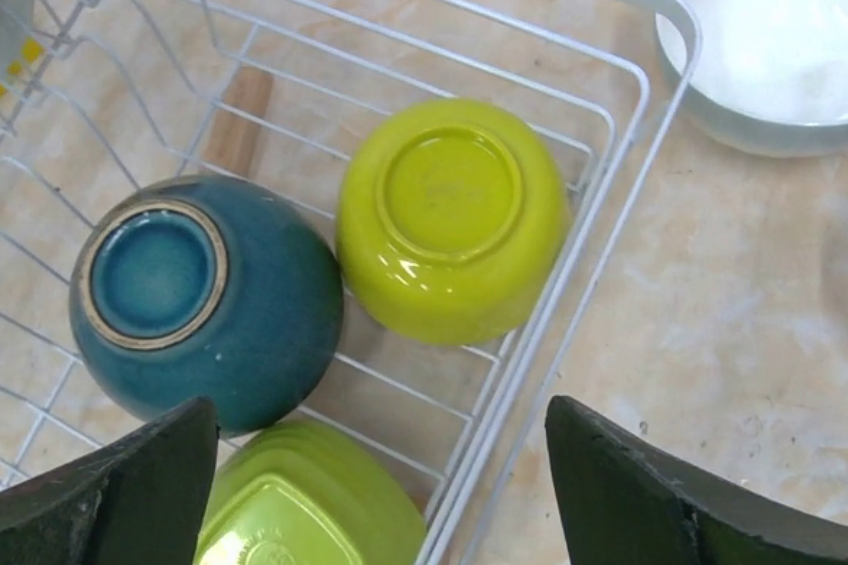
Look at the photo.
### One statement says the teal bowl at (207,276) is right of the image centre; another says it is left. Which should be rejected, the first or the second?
the first

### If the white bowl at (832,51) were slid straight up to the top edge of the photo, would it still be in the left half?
no

